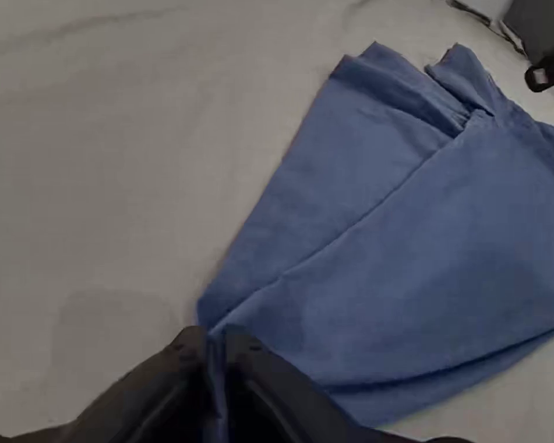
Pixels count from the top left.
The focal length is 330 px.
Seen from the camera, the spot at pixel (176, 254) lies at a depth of 6 inches.
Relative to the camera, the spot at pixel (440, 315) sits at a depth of 7 inches.
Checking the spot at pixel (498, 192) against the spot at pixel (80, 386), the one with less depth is the spot at pixel (80, 386).
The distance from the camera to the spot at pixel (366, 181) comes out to 9 inches.
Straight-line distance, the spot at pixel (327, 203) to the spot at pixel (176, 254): 4 inches.
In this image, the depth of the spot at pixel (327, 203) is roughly 8 inches.
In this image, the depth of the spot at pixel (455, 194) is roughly 10 inches.
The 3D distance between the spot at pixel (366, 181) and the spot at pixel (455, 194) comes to 3 inches.
